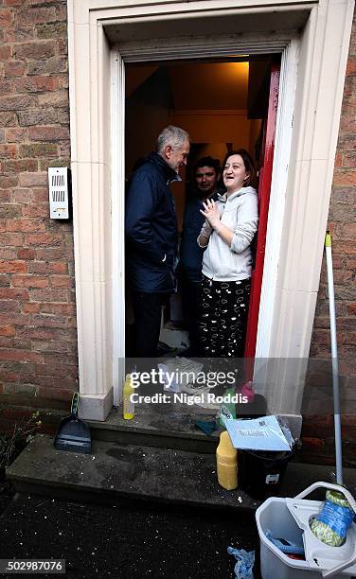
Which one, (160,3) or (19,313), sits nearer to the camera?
(160,3)

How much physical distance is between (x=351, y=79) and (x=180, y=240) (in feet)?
6.38

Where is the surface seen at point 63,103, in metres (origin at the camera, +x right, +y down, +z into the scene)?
(-0.73, -1.19, 2.05)

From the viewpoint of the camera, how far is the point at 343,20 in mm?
1722

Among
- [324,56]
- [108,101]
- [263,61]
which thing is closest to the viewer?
[324,56]

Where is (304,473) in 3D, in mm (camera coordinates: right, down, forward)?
(867, 1264, 2199)

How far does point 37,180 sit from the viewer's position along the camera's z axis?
217 centimetres

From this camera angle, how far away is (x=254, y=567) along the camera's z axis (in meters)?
1.72

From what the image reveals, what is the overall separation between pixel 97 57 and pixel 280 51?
113 centimetres

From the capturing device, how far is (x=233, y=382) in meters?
2.64

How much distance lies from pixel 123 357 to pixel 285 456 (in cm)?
131

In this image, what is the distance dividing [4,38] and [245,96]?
11.5 feet

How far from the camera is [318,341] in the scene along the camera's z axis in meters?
2.14

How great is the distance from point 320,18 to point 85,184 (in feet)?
5.32

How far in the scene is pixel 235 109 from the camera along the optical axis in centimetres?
506

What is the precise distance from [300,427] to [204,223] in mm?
1686

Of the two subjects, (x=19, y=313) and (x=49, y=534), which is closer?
(x=49, y=534)

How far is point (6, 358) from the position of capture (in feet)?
8.30

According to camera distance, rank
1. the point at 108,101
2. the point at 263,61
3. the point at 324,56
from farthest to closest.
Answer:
the point at 263,61, the point at 108,101, the point at 324,56

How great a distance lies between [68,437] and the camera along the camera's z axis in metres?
2.32

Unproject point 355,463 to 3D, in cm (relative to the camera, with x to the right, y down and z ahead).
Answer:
(128, 125, 231)

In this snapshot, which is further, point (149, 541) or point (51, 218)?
point (51, 218)

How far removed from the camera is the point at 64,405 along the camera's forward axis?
253 centimetres
